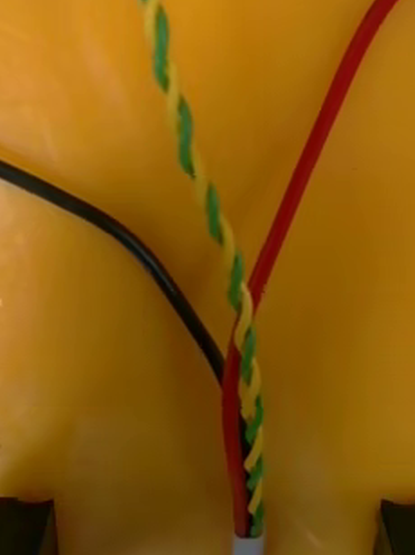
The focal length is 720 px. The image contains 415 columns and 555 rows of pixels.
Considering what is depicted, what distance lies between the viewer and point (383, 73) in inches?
2.95

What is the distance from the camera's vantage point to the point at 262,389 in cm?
9.6

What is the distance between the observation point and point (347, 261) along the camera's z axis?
3.40 inches

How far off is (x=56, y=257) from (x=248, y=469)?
3.7 cm

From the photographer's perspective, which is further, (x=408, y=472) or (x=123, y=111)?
(x=408, y=472)

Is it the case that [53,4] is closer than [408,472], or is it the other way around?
[53,4]

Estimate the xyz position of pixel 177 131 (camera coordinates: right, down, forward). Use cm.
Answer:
(-0.3, -1.6, 7.5)

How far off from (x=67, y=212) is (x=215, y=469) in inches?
1.67

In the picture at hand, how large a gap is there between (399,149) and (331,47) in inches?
0.56

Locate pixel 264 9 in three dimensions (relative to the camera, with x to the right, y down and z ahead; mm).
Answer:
(6, -28, 72)

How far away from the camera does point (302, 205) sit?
0.08 metres

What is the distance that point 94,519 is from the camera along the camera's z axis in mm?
108

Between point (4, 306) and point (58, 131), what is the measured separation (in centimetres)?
2.4

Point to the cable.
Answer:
[242,373]

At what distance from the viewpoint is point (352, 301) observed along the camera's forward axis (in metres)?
0.09

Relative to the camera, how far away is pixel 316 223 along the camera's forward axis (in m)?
0.08

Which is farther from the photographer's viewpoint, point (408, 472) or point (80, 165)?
point (408, 472)

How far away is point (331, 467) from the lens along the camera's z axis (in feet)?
0.34
